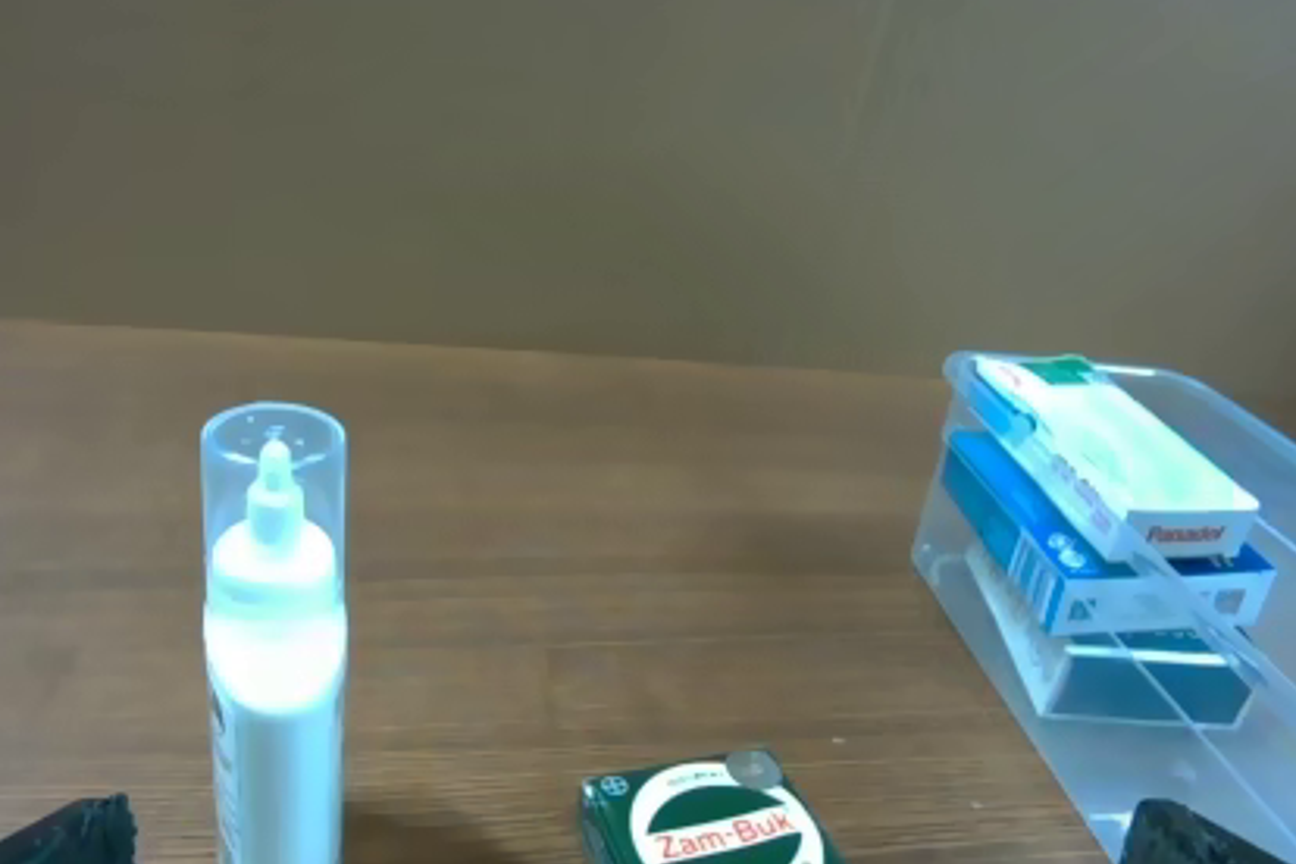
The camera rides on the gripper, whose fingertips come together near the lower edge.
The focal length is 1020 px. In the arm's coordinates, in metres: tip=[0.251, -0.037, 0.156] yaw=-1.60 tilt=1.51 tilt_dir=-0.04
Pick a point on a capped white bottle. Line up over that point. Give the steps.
Capped white bottle: pixel (270, 693)
Where the gripper would land: below the image
Offset right in the image ~ -0.066 m
Offset up in the image ~ 0.097 m
Image right, in the arm's axes = (cos(yaw), sin(yaw)) = (cos(-1.60), sin(-1.60)) = (-0.029, -1.000)
Image up, in the arm's axes = (-sin(yaw), cos(yaw)) = (1.000, -0.029)
Move = offset right * image right + offset up * image up = -0.066 * (-0.029, -1.000) + 0.097 * (1.000, -0.029) = (0.099, 0.063) m
Target = tip + move = (0.251, -0.037) + (0.099, 0.063) = (0.350, 0.026) m
Length of the move = sqrt(0.099**2 + 0.063**2) = 0.117 m
Lined up already (within 0.02 m)? 0.117 >= 0.02, so no
